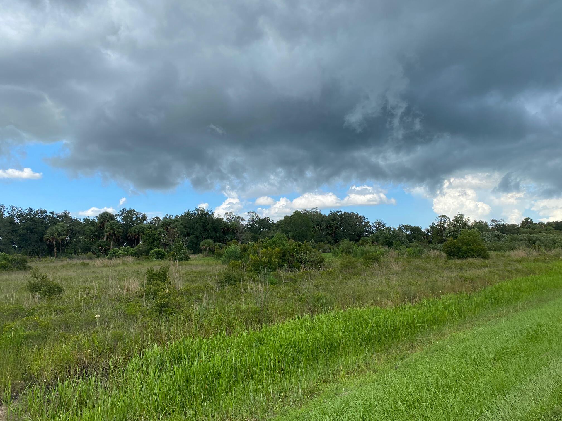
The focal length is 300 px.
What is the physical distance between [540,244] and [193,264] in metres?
37.9

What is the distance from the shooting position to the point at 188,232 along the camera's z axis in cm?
5250

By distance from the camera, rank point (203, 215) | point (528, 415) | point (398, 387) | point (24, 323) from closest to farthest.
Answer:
point (528, 415) → point (398, 387) → point (24, 323) → point (203, 215)

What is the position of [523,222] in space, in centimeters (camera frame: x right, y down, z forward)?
(5748, 281, 7038)

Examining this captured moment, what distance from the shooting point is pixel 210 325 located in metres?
6.38

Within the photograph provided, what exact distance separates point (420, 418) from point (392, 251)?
2775cm

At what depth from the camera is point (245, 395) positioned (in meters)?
3.85

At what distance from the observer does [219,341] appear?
516 centimetres

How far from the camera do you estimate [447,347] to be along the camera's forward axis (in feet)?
16.6

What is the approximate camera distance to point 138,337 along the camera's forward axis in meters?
5.51

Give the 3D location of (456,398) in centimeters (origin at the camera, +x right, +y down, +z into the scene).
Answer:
(164, 177, 279)

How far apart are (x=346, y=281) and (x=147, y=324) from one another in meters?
8.81

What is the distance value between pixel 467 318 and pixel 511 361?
426 centimetres

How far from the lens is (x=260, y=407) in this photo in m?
3.54

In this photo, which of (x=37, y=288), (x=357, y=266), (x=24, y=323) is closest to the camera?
(x=24, y=323)

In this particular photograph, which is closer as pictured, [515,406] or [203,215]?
[515,406]

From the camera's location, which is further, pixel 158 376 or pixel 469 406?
pixel 158 376

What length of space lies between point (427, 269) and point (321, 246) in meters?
21.2

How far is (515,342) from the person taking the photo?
14.8 ft

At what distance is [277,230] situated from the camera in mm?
61312

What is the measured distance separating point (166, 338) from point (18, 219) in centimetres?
7287

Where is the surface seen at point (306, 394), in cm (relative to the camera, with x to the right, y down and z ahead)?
(33, 236, 381)

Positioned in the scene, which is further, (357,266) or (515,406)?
(357,266)
